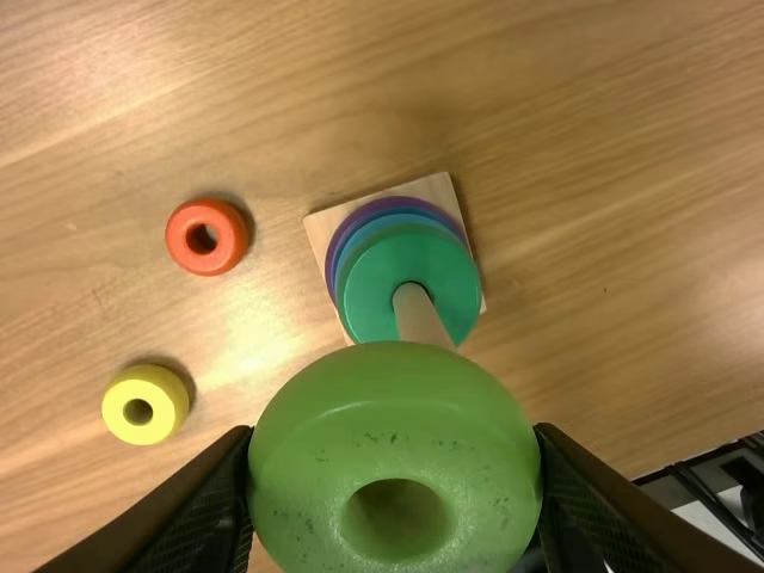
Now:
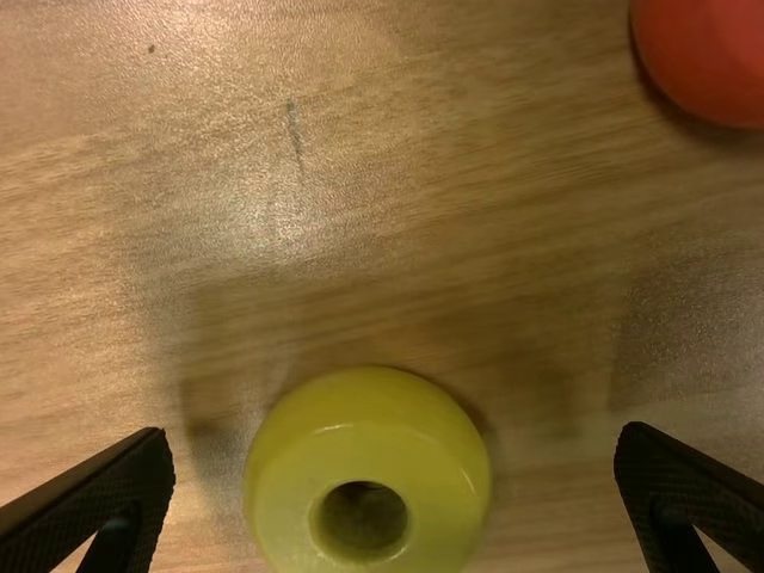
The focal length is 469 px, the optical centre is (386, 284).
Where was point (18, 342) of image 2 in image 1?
[25, 380]
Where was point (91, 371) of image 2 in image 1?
[51, 385]
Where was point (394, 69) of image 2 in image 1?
[121, 276]
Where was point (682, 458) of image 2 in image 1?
on the gripper
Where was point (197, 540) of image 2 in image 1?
[102, 442]
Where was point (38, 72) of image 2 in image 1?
[18, 296]
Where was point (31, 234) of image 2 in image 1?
[24, 344]
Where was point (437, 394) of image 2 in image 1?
[160, 369]
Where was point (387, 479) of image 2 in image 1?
[140, 395]
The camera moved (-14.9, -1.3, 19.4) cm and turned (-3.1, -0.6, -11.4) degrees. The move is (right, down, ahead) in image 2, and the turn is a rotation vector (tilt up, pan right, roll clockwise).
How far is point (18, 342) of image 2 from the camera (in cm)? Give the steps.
Match in image 1: (25, 380)
Lens distortion: small
Without the rotation = (25, 380) rotated by (3.1, 0.6, 11.4) degrees = (25, 282)
Shift in y = 282 − 342 = -60 px
Pixels from centre = 282 − 284 = -2 px
Depth = (focal length × move down − pixels from centre × move ahead) / shift = (469 × (-1.3) − (-2) × 19.4) / (-60) = (-609.7 − (-38.8)) / (-60) = -570.9 / (-60) = 9.5 cm
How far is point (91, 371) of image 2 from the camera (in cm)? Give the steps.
Match in image 1: (51, 385)
Lens distortion: small
Without the rotation = (51, 385) rotated by (3.1, 0.6, 11.4) degrees = (50, 292)
Shift in y = 292 − 371 = -79 px
Pixels from centre = 292 − 284 = 8 px
Depth = (focal length × move down − pixels from centre × move ahead) / shift = (469 × (-1.3) − 8 × 19.4) / (-79) = (-609.7 − 155.2) / (-79) = -764.9 / (-79) = 9.7 cm
